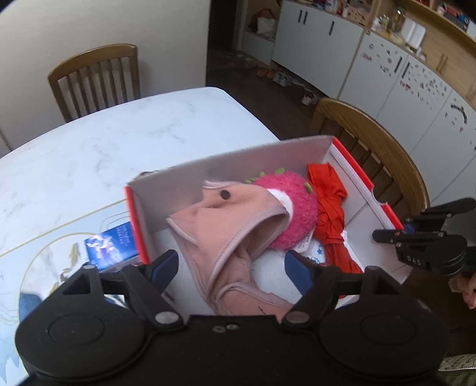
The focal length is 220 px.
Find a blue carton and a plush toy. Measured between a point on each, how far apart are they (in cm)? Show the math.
Blue carton: at (111, 249), depth ≈ 22.8 cm
Plush toy: at (288, 186), depth ≈ 23.6 cm
Gap in the image plane ≈ 21.5 cm
Depth gap = 23.6 - 22.8 = 0.8 cm
Distance = sqrt(gap in the image plane^2 + depth gap^2) = sqrt(21.5^2 + 0.8^2) = 21.5 cm
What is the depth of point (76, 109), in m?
0.783
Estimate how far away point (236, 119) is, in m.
0.432
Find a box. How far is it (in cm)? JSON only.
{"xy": [156, 194], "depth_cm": 21.8}
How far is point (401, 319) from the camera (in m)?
0.048
